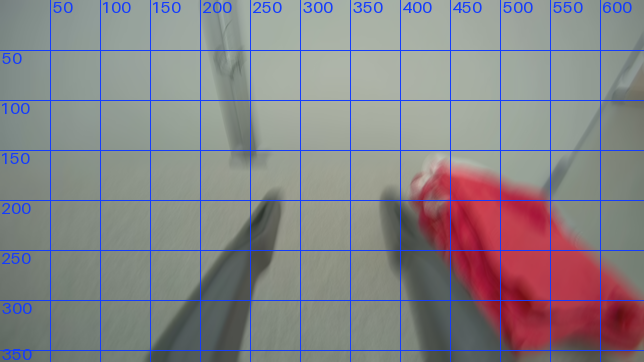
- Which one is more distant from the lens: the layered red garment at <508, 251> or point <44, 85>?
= point <44, 85>
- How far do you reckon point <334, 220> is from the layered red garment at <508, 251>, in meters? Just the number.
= 0.172
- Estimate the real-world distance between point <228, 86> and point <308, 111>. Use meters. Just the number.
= 0.211
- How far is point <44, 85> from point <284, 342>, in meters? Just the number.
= 0.915
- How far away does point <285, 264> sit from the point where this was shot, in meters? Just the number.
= 0.249
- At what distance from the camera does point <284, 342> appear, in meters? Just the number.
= 0.192
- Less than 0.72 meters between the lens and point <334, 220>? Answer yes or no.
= yes
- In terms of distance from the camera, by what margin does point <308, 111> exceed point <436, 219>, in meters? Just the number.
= 0.431
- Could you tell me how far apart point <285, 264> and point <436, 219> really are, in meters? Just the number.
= 0.153
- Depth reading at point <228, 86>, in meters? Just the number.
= 0.629
